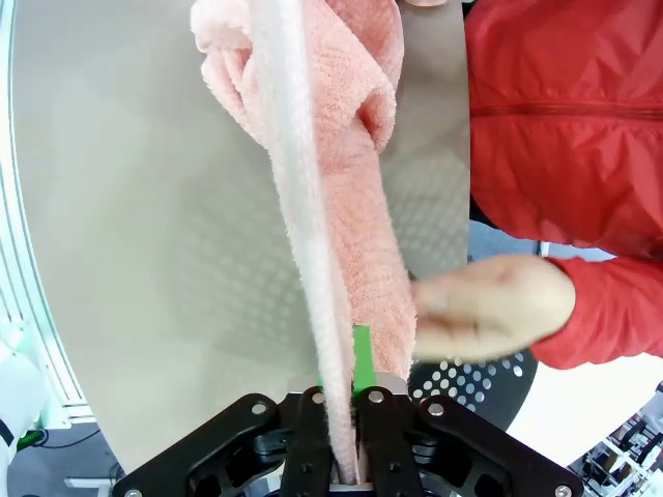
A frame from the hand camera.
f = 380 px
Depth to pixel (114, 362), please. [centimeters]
around 43.1 cm
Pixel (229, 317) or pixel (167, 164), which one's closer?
pixel (167, 164)
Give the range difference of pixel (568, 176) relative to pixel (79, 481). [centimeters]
around -109.2 cm
